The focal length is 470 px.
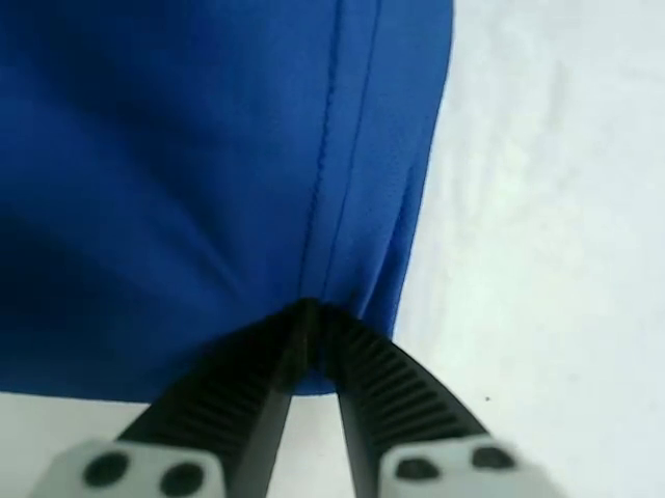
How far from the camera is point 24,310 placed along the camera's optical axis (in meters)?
0.12

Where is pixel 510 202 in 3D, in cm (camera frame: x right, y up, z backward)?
(4.1, 1.1, -11.4)

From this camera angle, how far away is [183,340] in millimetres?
123

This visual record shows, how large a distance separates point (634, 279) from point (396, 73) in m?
0.08

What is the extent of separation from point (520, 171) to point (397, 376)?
5.6cm

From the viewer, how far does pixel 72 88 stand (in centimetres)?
10.4

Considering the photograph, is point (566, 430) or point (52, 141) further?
point (566, 430)

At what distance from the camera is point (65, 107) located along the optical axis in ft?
0.34

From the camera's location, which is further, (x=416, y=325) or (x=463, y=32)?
(x=416, y=325)

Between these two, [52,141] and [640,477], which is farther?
[640,477]

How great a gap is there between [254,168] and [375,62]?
36 mm

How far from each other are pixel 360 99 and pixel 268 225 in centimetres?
3.7

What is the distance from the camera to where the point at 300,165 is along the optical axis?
110 millimetres

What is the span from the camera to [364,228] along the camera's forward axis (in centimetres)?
11.4

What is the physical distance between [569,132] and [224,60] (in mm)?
80

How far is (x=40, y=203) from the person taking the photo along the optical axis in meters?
0.11

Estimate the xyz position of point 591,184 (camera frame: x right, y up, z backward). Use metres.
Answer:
(0.060, 0.016, -0.113)

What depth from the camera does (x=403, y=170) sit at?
0.11m

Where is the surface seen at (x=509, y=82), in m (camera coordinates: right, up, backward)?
(0.037, 0.038, -0.105)

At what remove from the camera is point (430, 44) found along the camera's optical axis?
102 mm
